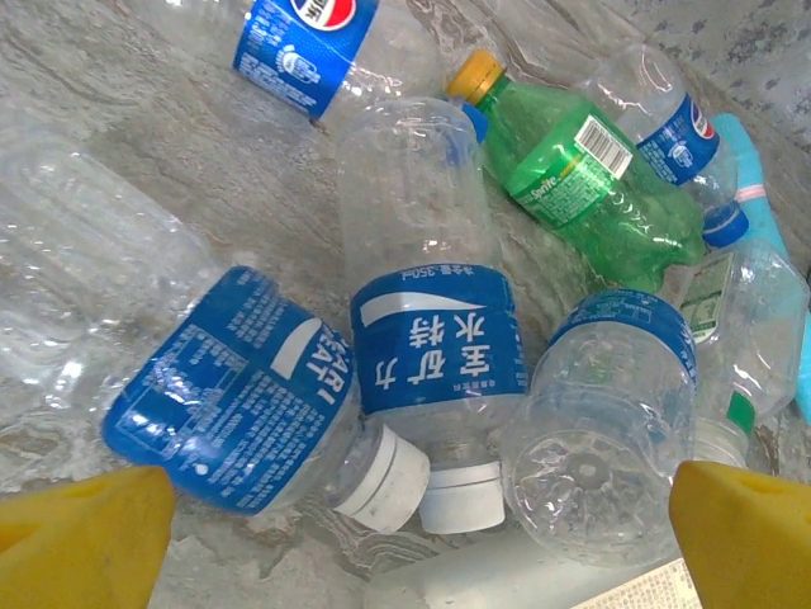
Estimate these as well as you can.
Input: Say the depth of the white label at (592, 138). (in centimetres)
Output: 24.1
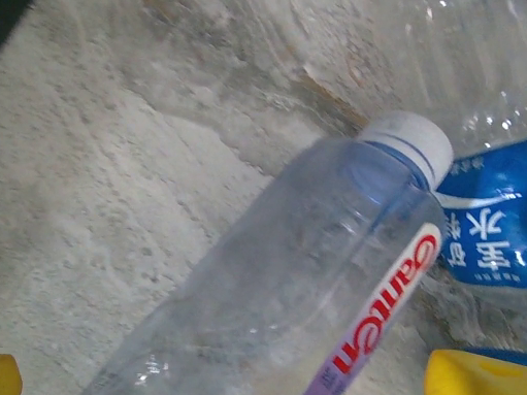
Input: Say the depth of the blue label at (488, 194). (in centimetres)
Output: 13.1
